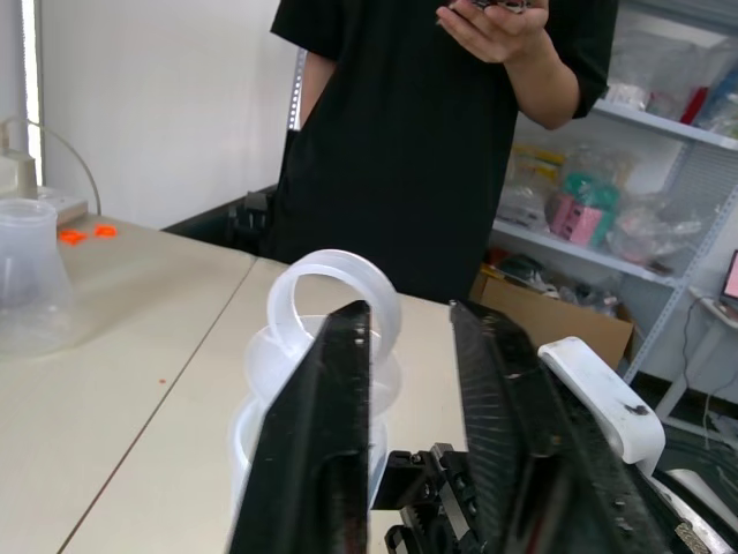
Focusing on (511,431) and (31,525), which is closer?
(511,431)

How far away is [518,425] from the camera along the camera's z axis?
6.4 cm

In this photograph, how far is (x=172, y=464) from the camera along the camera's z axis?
352 millimetres

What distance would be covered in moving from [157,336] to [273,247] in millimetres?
344

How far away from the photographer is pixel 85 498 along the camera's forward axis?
309 mm

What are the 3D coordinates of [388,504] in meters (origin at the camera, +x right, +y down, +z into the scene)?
(0.008, 0.089, 0.178)

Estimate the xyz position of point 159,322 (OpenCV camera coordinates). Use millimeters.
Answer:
(-231, 48, 505)

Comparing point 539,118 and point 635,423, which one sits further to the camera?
point 539,118

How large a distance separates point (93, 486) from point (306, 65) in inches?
26.47

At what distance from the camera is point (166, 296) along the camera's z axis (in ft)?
1.827

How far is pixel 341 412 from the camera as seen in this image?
67mm

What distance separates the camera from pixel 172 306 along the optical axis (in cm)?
54.2

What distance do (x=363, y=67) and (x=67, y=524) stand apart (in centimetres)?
64.9

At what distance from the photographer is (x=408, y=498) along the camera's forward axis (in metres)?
0.175

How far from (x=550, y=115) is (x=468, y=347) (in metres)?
0.748

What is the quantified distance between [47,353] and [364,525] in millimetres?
465

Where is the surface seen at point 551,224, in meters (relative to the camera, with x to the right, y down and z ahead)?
(0.673, -0.203, 1.643)

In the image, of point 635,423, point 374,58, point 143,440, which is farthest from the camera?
point 374,58

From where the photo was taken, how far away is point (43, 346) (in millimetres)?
419

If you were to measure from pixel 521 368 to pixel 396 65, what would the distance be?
686 millimetres

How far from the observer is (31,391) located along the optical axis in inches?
14.77

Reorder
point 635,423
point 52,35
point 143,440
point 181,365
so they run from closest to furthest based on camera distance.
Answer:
1. point 635,423
2. point 143,440
3. point 181,365
4. point 52,35

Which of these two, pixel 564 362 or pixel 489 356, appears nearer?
pixel 489 356
